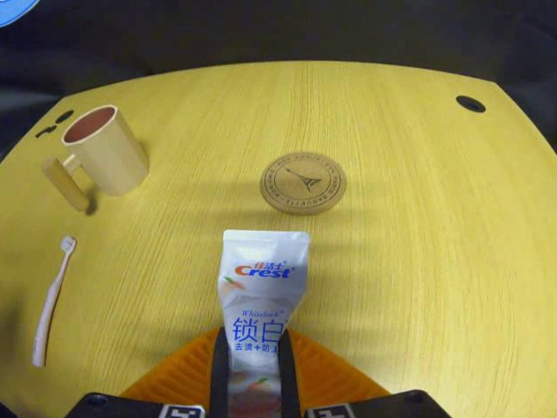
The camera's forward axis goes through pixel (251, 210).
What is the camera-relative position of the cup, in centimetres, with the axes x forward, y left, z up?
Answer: [26.4, 16.4, 8.9]
